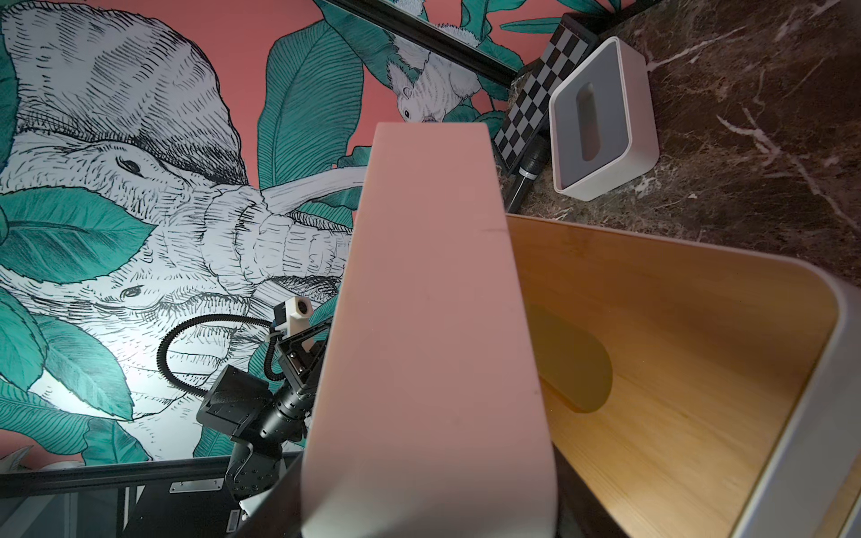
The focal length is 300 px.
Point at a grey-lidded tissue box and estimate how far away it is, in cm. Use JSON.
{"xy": [602, 116], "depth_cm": 42.3}
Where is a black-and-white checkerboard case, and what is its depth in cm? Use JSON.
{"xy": [572, 43], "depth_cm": 51.3}
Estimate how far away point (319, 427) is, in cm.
6.9
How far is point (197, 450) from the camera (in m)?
0.700
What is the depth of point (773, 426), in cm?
8.7
